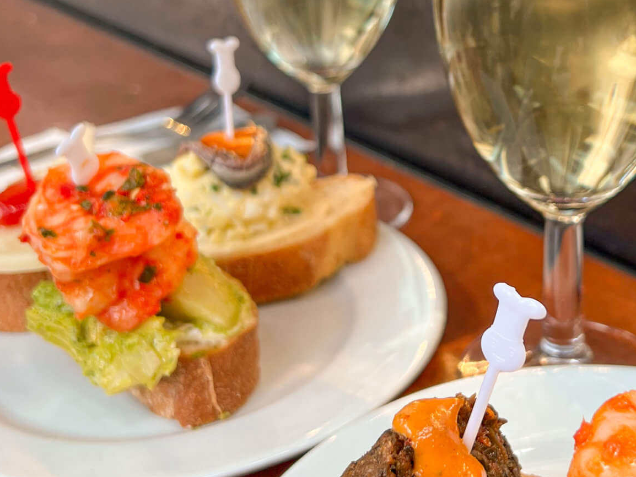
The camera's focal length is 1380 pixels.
Can you tell me which is farther away, the red plastic pick seen at 7,110 or the plastic toothpick in food seen at 501,347? Use a full sentence.
=> As for the red plastic pick seen at 7,110 and the plastic toothpick in food seen at 501,347, the farther away is the red plastic pick.
How much is the width of the plastic toothpick in food seen at 501,347 (inches)? Use a full sentence.
=> The true width of the plastic toothpick in food seen at 501,347 is 0.4 inches.
